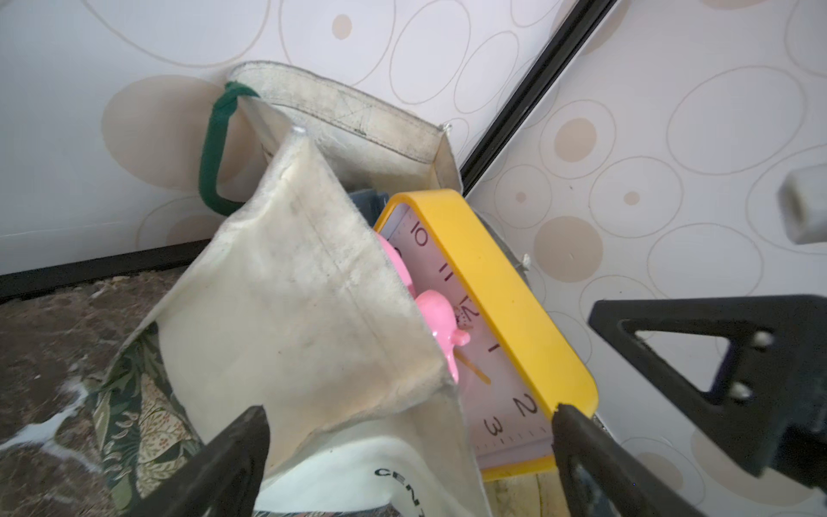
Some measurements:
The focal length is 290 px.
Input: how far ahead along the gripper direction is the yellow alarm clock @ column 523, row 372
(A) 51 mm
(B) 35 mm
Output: (B) 35 mm
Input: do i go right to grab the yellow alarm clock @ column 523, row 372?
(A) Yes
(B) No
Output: (A) Yes
